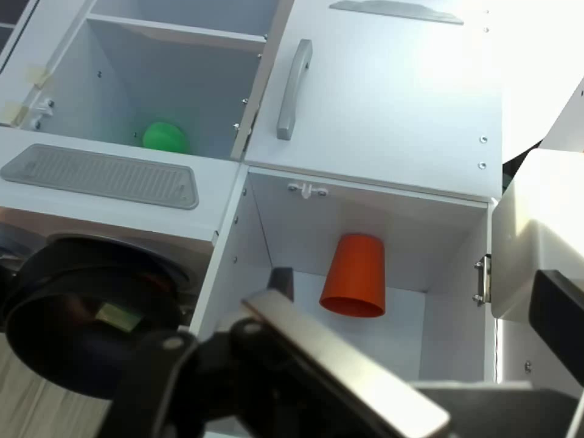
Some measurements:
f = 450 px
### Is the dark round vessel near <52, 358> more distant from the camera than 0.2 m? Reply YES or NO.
YES

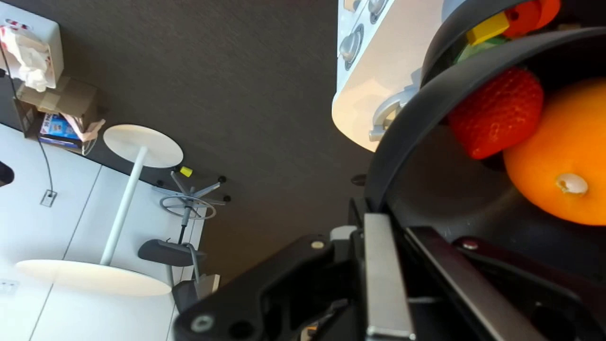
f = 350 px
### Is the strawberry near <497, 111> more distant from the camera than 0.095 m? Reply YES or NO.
YES

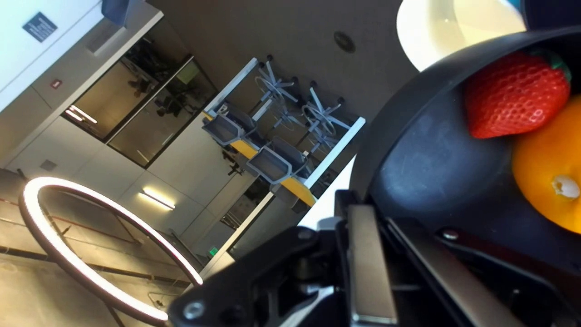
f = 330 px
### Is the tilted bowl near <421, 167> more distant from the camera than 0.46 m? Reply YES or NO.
NO

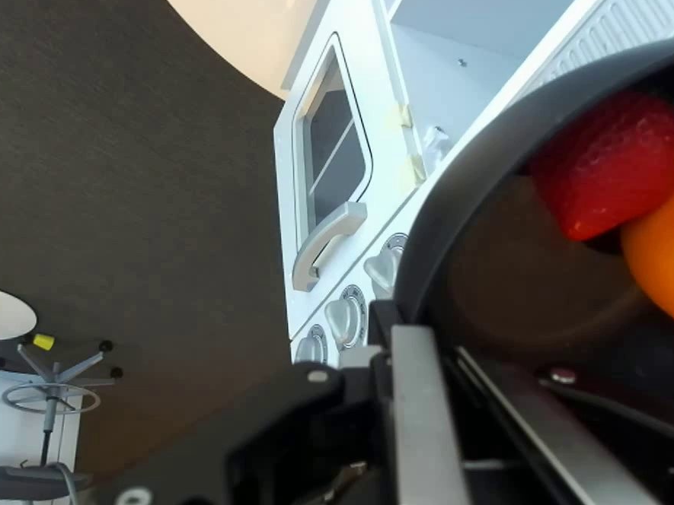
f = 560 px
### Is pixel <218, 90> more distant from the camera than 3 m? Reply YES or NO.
NO

